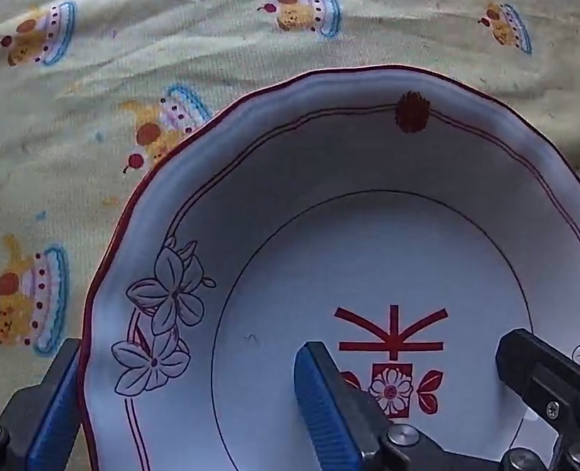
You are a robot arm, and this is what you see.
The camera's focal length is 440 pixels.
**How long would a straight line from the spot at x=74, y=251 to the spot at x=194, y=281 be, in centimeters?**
roughly 4.8 centimeters

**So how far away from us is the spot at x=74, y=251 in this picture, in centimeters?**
13.0 centimeters or so.

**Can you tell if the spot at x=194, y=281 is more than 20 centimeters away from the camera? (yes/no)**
No.

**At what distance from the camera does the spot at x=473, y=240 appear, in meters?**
Maybe 0.142 meters.

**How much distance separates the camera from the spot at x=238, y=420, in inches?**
4.6 inches, roughly.

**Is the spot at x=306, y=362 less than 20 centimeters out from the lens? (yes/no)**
Yes.

